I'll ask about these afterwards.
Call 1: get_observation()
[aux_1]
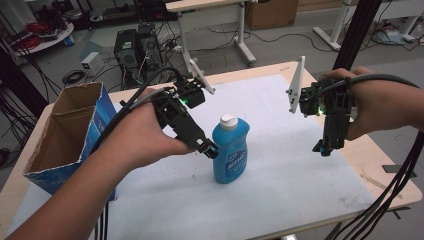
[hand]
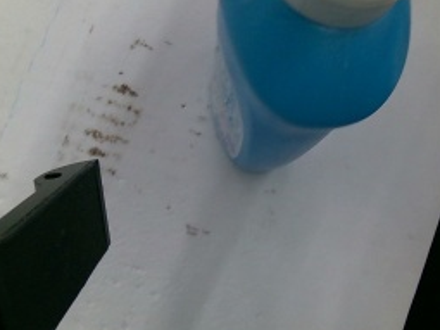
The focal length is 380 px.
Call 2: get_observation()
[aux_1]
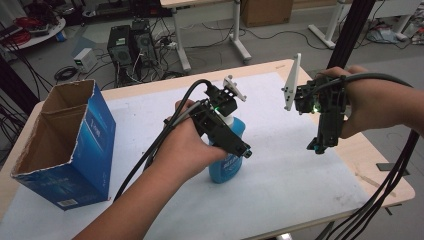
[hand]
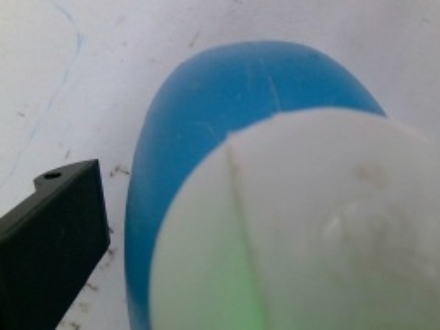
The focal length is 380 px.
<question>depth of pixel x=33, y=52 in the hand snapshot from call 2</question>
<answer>The distance between the lens and pixel x=33, y=52 in the hand snapshot from call 2 is 0.247 meters.</answer>
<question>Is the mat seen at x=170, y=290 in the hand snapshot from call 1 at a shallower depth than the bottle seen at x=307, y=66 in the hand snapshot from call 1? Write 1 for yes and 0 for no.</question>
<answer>0</answer>
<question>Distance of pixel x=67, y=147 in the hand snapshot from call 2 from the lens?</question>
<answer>The scene depth at pixel x=67, y=147 in the hand snapshot from call 2 is 0.232 meters.</answer>
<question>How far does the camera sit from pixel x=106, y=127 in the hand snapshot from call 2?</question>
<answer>By my estimate, pixel x=106, y=127 in the hand snapshot from call 2 is 0.234 meters from the camera.</answer>
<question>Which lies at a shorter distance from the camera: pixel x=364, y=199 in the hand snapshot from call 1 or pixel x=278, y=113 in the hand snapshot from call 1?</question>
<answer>Looking at pixel x=364, y=199 in the hand snapshot from call 1 and pixel x=278, y=113 in the hand snapshot from call 1, the camera sits closer to pixel x=278, y=113 in the hand snapshot from call 1.</answer>
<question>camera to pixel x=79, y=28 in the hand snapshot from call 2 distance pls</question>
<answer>The scene depth at pixel x=79, y=28 in the hand snapshot from call 2 is 0.250 meters.</answer>
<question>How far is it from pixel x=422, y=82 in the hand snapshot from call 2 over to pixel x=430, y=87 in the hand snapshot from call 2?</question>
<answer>Pixel x=422, y=82 in the hand snapshot from call 2 and pixel x=430, y=87 in the hand snapshot from call 2 are 0.006 meters apart.</answer>
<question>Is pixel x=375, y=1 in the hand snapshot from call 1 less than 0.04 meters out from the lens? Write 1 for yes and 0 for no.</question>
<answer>0</answer>
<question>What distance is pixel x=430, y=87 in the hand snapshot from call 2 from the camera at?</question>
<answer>The range from the camera to pixel x=430, y=87 in the hand snapshot from call 2 is 0.234 meters.</answer>
